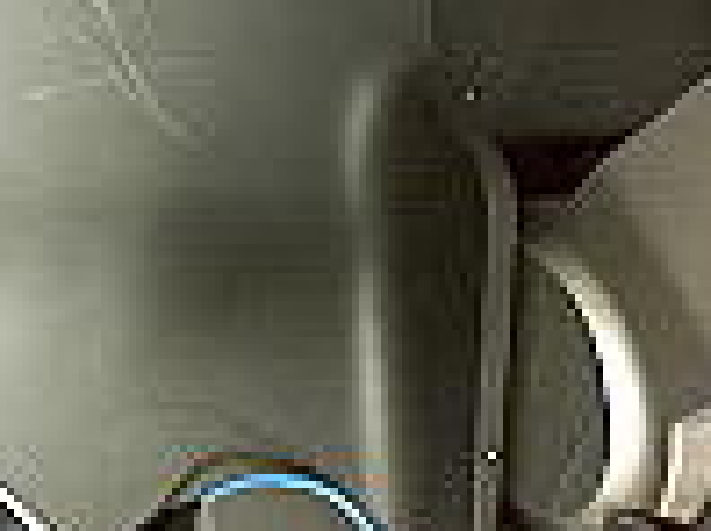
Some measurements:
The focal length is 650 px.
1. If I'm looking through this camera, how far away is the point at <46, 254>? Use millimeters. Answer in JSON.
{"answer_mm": 203}
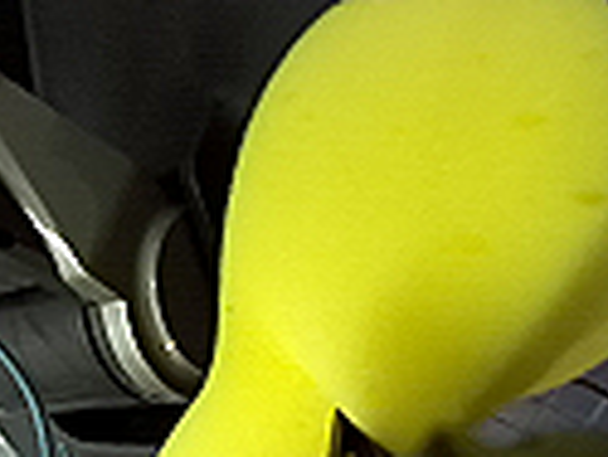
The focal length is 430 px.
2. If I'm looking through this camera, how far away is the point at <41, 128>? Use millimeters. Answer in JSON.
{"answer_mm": 194}
